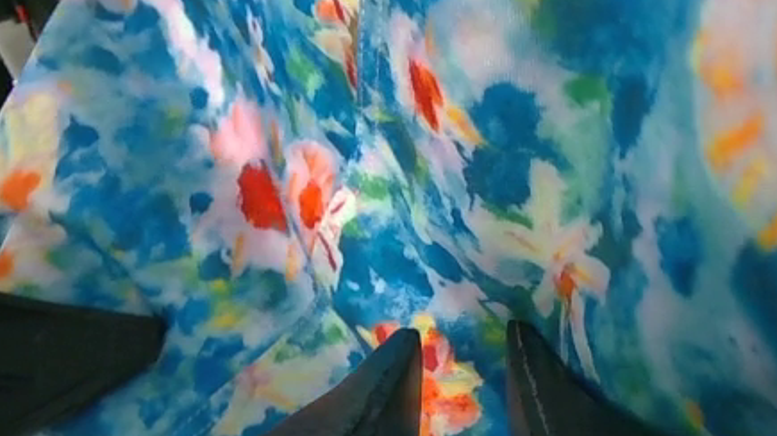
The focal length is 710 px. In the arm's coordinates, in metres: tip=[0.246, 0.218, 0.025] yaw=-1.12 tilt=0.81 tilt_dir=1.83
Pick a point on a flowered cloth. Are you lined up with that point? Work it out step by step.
Flowered cloth: at (629, 84)
Where the gripper would land if lowered straight down: (476, 332)
Offset right in the image ≈ 0.028 m
Offset up in the image ≈ 0.069 m
Image right, in the arm's axes = (cos(yaw), sin(yaw)) = (cos(-1.12), sin(-1.12)) = (0.436, -0.900)
Image up, in the arm's axes = (-sin(yaw), cos(yaw)) = (0.900, 0.436)
Move = offset right × image right + offset up × image up = 0.028 × (0.436, -0.900) + 0.069 × (0.900, 0.436) = (0.074, 0.005) m
Target = tip + move = (0.246, 0.218) + (0.074, 0.005) = (0.320, 0.223) m
Length of the move = √(0.074² + 0.005²) = 0.074 m
Lined up (within 0.02 m)? 0.074 ≥ 0.02, so no
